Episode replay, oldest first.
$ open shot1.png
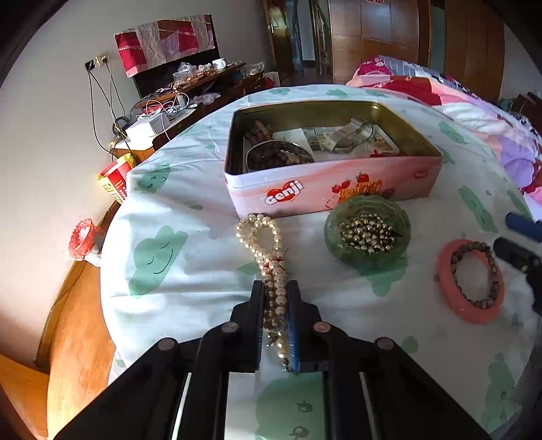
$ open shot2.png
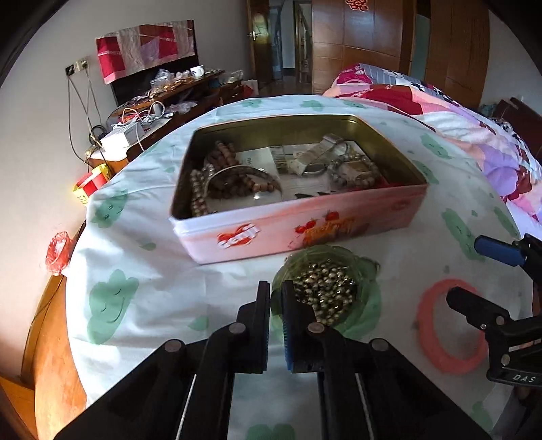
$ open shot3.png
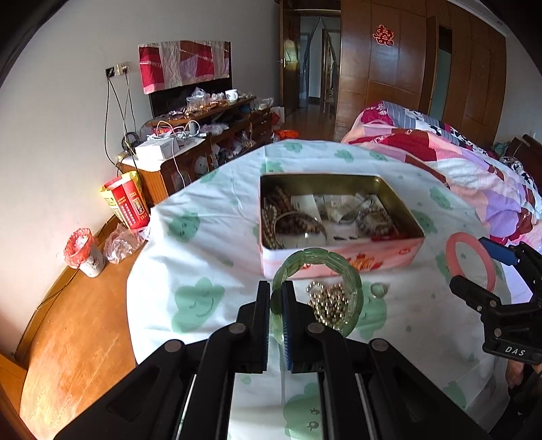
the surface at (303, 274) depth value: 21.8 cm
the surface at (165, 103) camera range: 108.7 cm
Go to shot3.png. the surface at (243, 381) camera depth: 13.7 cm
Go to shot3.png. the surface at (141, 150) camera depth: 90.2 cm
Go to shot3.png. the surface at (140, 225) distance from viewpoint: 111.6 cm
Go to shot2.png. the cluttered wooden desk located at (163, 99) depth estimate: 90.5 cm
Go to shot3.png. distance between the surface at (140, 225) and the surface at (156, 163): 43.0 cm
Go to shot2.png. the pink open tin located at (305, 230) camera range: 13.9 cm
